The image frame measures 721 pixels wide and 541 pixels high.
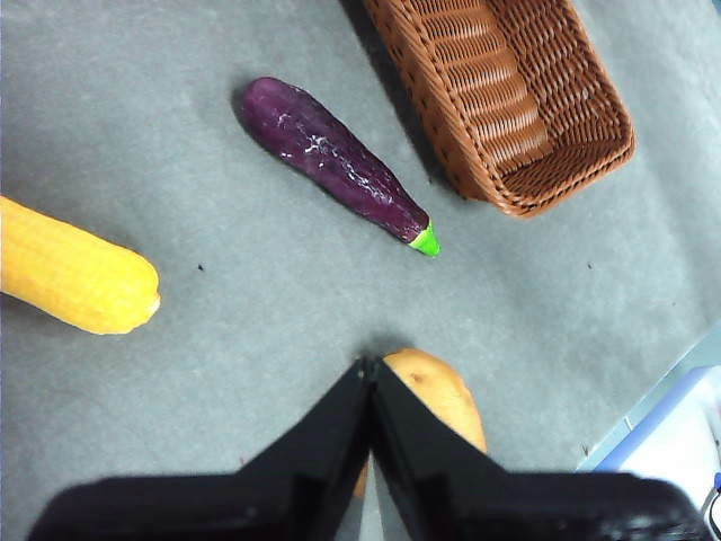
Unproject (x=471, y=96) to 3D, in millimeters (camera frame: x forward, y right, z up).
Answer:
(434, 87, 148)

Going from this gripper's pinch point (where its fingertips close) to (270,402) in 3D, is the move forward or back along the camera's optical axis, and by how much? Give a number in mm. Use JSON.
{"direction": "forward", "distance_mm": 166}

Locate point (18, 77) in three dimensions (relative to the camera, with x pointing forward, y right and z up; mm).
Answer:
(276, -189, 105)

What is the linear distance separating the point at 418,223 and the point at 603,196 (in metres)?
0.254

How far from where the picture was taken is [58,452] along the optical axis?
24.4cm

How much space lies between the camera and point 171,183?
0.992ft

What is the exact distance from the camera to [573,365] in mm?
430

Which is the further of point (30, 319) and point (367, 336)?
point (367, 336)

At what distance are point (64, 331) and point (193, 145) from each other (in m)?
0.129

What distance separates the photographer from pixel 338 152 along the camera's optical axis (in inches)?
12.64

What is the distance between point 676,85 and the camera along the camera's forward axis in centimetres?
63.6

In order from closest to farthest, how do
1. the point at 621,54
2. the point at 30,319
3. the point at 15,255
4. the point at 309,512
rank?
1. the point at 309,512
2. the point at 15,255
3. the point at 30,319
4. the point at 621,54

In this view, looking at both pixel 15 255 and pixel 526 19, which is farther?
pixel 526 19

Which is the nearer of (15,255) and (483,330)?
(15,255)

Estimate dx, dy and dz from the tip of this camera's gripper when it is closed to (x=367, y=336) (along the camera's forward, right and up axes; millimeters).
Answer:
(208, -1, -17)

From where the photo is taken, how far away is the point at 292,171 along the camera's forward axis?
1.126ft

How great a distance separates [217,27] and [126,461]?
272 millimetres

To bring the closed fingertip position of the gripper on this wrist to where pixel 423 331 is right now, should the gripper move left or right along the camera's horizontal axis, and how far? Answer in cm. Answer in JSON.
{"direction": "right", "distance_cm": 3.9}

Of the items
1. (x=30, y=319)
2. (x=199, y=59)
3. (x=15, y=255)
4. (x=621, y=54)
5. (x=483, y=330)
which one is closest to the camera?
(x=15, y=255)

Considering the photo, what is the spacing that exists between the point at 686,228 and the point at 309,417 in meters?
0.599

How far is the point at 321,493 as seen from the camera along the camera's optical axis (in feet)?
0.237

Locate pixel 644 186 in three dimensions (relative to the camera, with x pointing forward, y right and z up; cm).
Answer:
(54.8, 29.4, 9.0)

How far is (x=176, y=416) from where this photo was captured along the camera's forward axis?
0.896 ft

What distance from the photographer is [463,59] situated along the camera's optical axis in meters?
0.439

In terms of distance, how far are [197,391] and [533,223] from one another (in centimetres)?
30.9

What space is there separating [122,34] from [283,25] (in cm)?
11.1

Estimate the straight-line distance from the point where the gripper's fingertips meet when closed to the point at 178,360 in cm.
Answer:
18.2
